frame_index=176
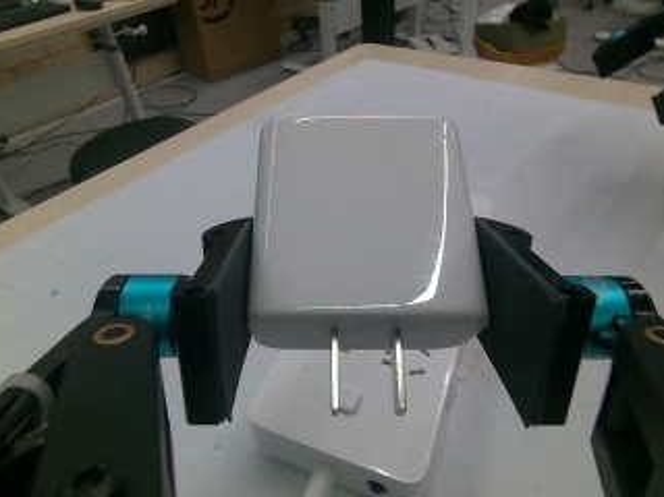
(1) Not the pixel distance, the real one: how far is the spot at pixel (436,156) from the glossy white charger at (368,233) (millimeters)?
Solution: 28 mm
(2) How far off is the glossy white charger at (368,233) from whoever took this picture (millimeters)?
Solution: 96 mm
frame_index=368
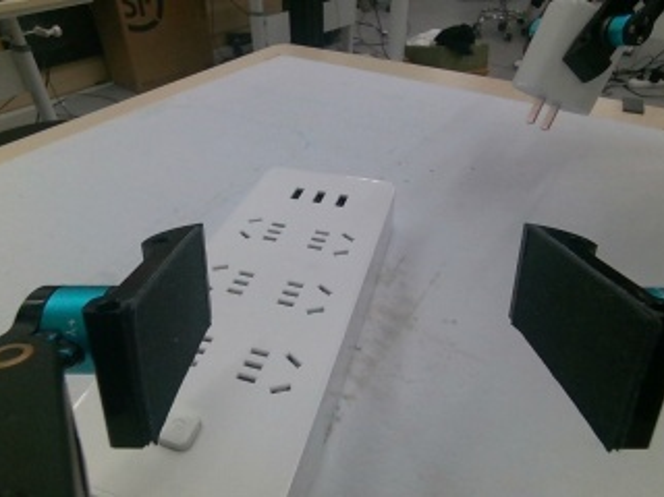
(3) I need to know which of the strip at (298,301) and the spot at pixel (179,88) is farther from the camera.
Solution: The spot at pixel (179,88)
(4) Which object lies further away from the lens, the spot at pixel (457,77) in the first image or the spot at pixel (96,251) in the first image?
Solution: The spot at pixel (457,77) in the first image
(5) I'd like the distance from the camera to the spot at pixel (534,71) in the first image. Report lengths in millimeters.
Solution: 588 mm
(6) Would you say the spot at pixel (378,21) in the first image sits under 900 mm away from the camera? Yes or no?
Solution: No
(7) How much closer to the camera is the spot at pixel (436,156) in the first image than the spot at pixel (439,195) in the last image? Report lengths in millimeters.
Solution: 222 mm
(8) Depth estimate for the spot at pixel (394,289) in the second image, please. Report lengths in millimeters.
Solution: 253 mm
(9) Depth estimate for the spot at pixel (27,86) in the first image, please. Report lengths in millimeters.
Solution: 1533 mm
